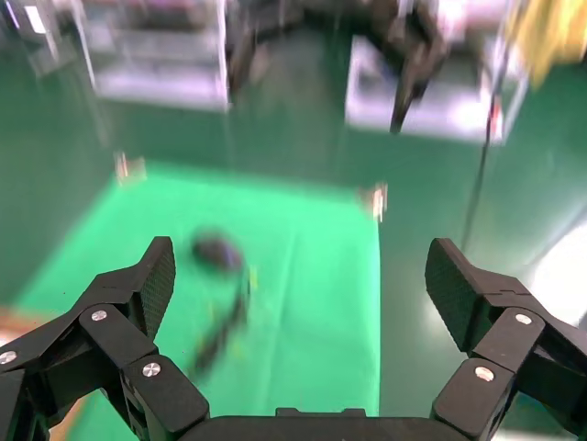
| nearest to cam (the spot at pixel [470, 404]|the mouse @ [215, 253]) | spot at pixel [470, 404] |
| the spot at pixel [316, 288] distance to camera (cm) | 60.8 |
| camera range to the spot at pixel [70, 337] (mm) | 102 |
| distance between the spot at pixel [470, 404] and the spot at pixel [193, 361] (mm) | 493 |
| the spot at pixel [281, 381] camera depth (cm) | 50.7 |
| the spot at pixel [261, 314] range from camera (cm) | 57.1 |
